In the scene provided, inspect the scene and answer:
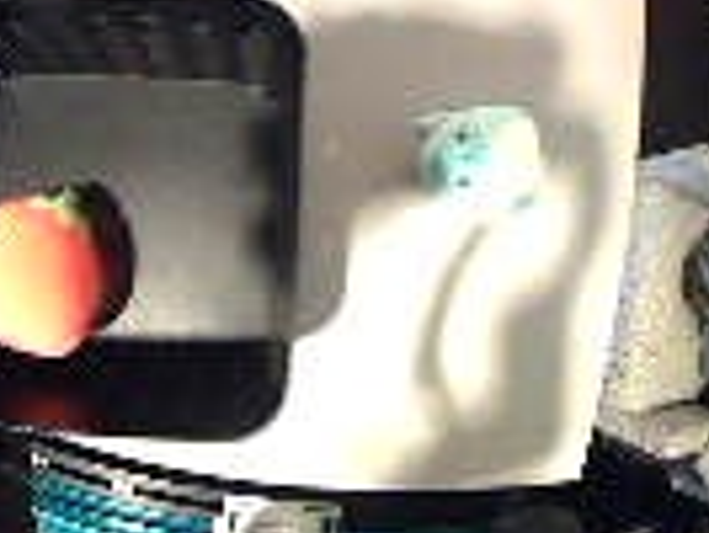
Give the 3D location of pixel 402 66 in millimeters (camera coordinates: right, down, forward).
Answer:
(44, -214, 396)

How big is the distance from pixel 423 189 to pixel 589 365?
0.316 metres

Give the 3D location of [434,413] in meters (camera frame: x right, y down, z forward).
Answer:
(0.081, 0.160, 0.415)

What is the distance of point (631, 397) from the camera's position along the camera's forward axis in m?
0.849

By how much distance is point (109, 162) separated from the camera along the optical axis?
0.346 meters

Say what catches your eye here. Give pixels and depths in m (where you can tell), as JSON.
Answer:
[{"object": "black basket", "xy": [87, 205]}, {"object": "small teal toy", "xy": [477, 151], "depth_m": 0.330}]

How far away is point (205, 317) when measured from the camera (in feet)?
1.209

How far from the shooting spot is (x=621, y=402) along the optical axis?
2.877 ft

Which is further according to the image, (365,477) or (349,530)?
(349,530)

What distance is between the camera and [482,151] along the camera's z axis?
328 mm

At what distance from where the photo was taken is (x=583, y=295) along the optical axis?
1.467 ft

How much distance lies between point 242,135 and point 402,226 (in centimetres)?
17.9

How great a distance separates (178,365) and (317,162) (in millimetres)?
221

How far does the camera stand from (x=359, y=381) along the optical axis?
0.400 metres

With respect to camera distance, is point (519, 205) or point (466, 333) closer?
point (519, 205)

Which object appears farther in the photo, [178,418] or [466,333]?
[466,333]

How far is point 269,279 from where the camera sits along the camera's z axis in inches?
14.85

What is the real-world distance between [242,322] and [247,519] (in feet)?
0.771
